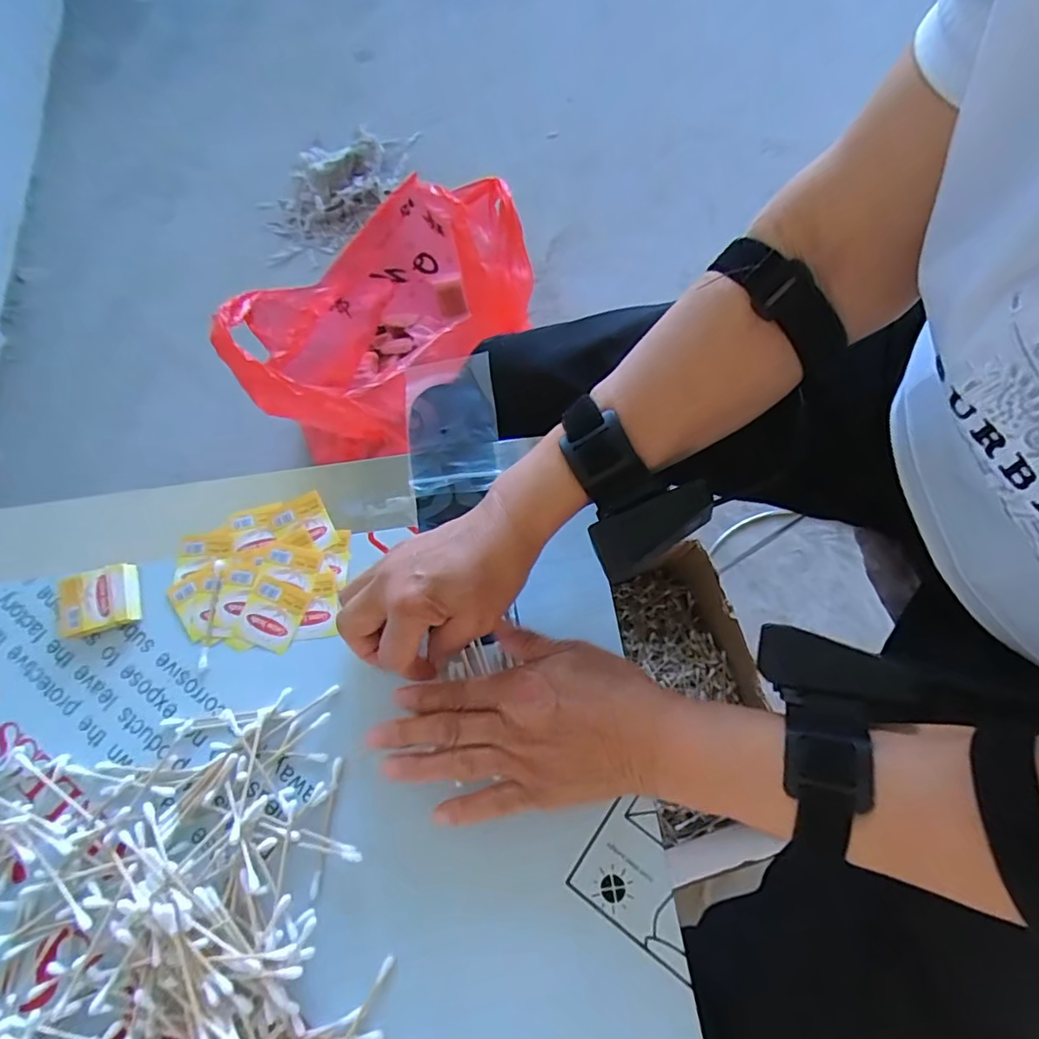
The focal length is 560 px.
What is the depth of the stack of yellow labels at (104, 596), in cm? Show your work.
Edge pixels: (56, 602), (142, 602)
True size ≈ 5.7 cm
Apparent size = 142 − 56 = 86 px
Distance = focal length × true size / apparent size = 560 × 5.7 / 86 = 37.1 cm
